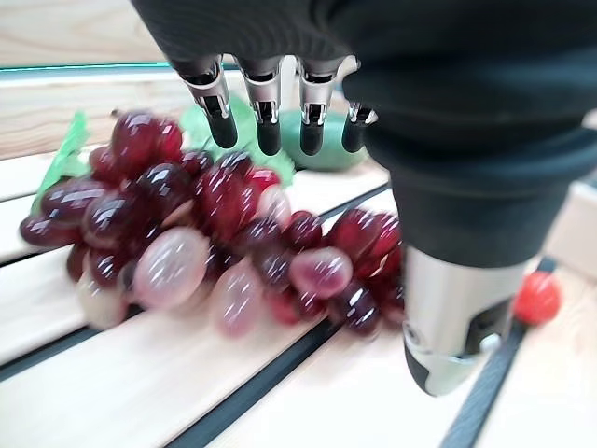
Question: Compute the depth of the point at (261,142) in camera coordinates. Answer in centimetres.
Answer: It's roughly 16.8 centimetres from the lens.

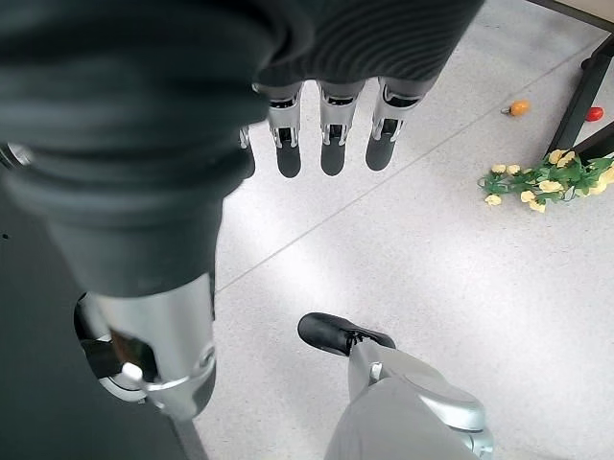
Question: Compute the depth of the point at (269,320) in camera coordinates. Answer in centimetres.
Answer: It's roughly 62.6 centimetres from the lens.

